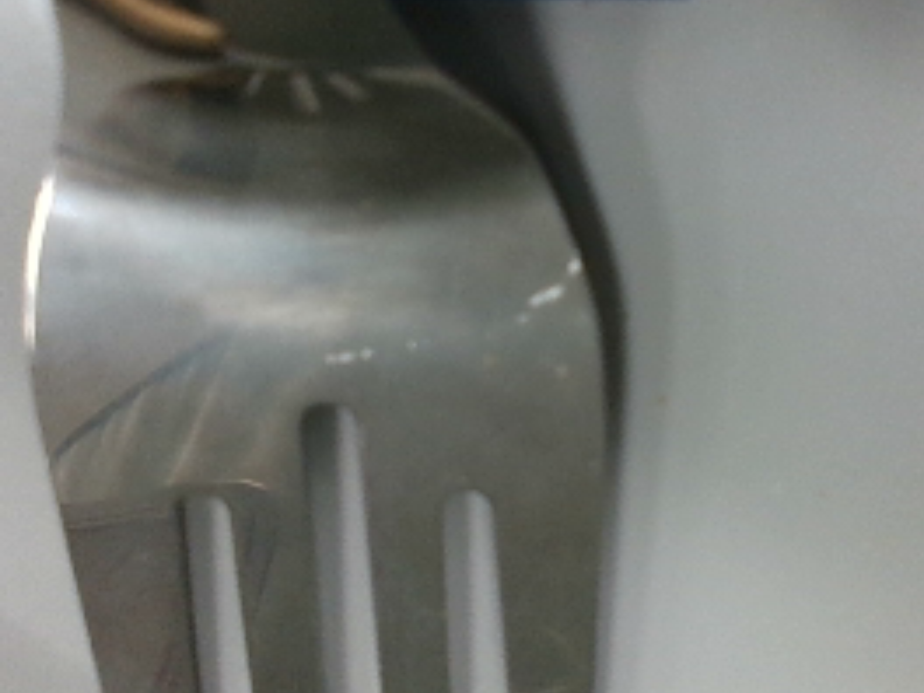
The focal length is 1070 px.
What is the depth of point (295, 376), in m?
0.077
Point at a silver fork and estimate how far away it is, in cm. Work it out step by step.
Location: (288, 225)
Endpoints: (33, 315), (593, 315)
Apparent size = 593 - 33 = 560 px
Physical size: about 3.8 cm
Depth = focal length * physical size / apparent size = 1070 * 3.8 / 560 = 7.3 cm
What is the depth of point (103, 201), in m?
0.070
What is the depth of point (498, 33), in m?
0.075
